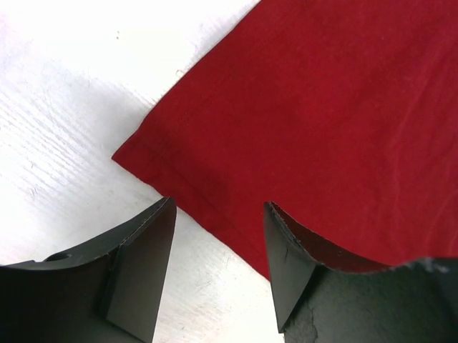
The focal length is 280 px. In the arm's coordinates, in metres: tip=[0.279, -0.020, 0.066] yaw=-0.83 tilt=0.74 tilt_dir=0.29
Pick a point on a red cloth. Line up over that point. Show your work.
Red cloth: at (318, 111)
Where the gripper would land: (194, 183)
Error right in the picture: about 0.098 m
Error up in the picture: about 0.049 m
Picture right, in the arm's axes = (cos(yaw), sin(yaw)) = (cos(-0.83), sin(-0.83)) = (0.675, -0.738)
Picture up, in the arm's axes = (-sin(yaw), cos(yaw)) = (0.738, 0.675)
Move = error right * picture right + error up * picture up = 0.098 * (0.675, -0.738) + 0.049 * (0.738, 0.675) = (0.102, -0.039) m
Goal = tip + move = (0.279, -0.020) + (0.102, -0.039) = (0.381, -0.059) m
Length of the move = sqrt(0.102^2 + (-0.039)^2) = 0.109 m
Lined up before moving (within 0.02 m)? 0.109 >= 0.02, so no
